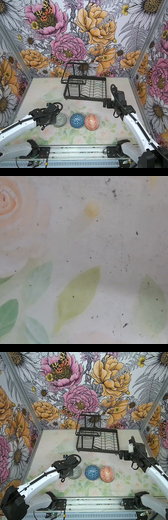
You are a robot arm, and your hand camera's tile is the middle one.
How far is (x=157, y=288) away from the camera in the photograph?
17.1cm

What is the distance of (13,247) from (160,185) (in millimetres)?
139

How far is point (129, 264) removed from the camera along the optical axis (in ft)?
0.59

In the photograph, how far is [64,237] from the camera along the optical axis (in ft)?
0.67

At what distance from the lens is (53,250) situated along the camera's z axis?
0.21m

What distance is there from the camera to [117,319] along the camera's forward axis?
0.19 m

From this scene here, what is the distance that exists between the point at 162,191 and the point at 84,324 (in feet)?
0.41

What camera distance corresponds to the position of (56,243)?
0.685 ft

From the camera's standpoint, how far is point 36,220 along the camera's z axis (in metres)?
0.22

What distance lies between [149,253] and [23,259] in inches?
4.39

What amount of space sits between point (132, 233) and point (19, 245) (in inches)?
4.01

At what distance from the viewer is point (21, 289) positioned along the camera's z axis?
0.739 feet

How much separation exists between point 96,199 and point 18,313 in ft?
0.39

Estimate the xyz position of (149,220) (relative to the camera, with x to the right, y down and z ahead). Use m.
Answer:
(0.052, -0.030, 0.173)

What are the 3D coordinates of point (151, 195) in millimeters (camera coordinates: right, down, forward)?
(53, -50, 171)

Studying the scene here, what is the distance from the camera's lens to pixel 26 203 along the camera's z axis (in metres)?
0.22

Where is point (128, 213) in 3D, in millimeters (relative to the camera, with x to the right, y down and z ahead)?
(36, -36, 180)
